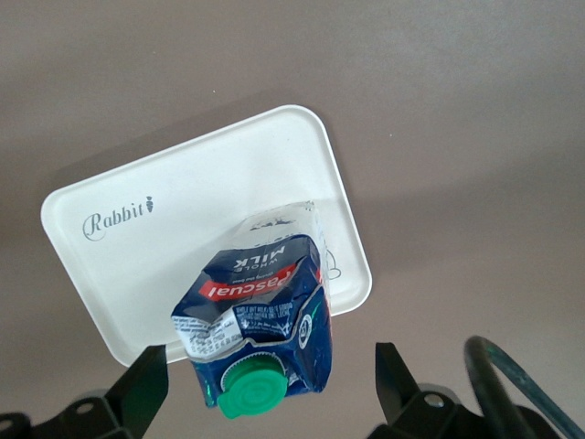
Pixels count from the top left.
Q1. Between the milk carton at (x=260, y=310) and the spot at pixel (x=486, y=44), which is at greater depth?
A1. Depth comparison of the milk carton at (x=260, y=310) and the spot at pixel (x=486, y=44): the farther is the spot at pixel (x=486, y=44).

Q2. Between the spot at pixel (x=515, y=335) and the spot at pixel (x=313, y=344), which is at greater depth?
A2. Depth comparison of the spot at pixel (x=515, y=335) and the spot at pixel (x=313, y=344): the farther is the spot at pixel (x=515, y=335).

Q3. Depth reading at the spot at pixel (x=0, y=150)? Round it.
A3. The distance from the camera to the spot at pixel (x=0, y=150) is 35cm.

